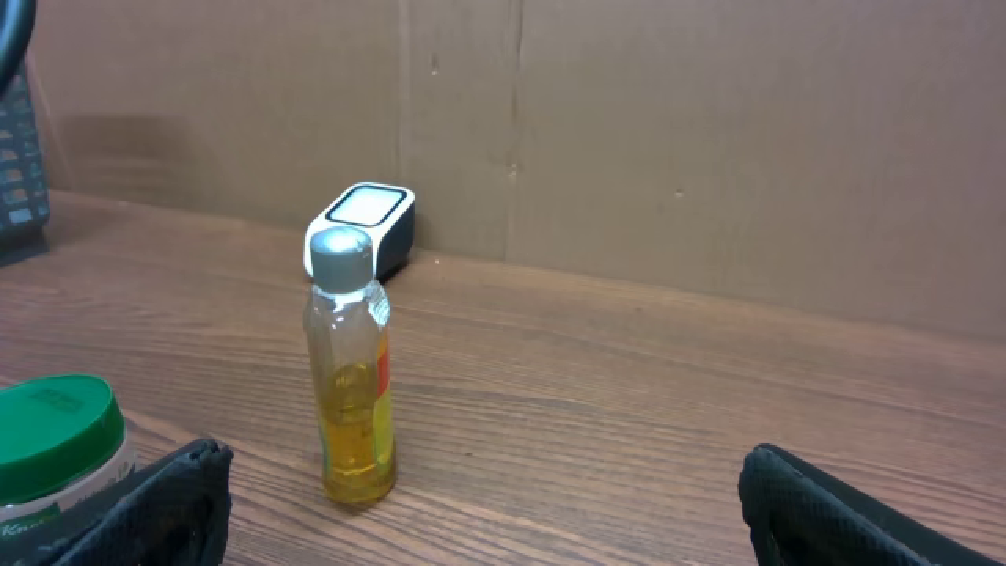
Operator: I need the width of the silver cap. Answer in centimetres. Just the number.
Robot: 3.0
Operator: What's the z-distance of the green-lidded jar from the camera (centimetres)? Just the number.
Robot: 23.3
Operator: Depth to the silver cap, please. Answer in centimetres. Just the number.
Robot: 25.4
